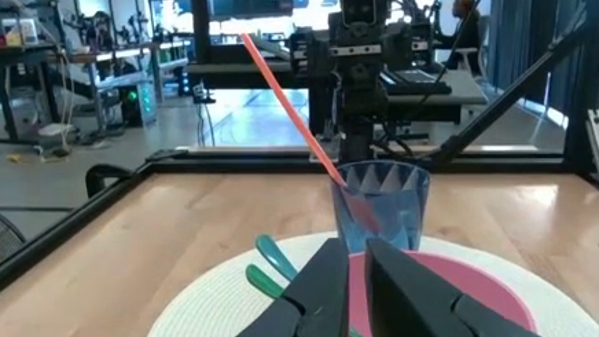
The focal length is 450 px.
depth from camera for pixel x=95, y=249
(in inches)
20.7 inches

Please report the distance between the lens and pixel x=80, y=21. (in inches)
188.5 inches

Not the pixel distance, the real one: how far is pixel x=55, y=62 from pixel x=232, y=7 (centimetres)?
391.7 centimetres

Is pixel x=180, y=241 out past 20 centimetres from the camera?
Yep

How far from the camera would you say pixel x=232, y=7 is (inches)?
49.2 inches

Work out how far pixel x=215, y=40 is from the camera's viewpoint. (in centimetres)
120.8 centimetres

